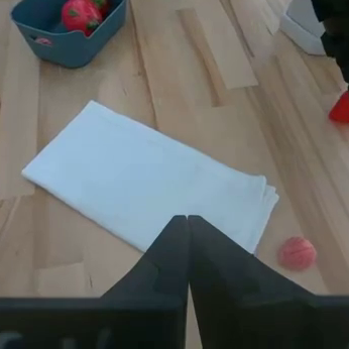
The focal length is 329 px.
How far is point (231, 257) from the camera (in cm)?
7.5
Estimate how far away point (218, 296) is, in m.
0.07
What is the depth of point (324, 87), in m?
0.40
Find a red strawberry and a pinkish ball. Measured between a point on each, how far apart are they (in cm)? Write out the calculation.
Red strawberry: at (344, 108), depth: about 35.4 cm
Pinkish ball: at (298, 252), depth: about 27.4 cm
Gap across the image: about 16.0 cm
Depth gap = 35.4 - 27.4 = 8.0 cm
Total distance = sqrt(gap across the image^2 + depth gap^2) = sqrt(16.0^2 + 8.0^2) = 17.9 cm
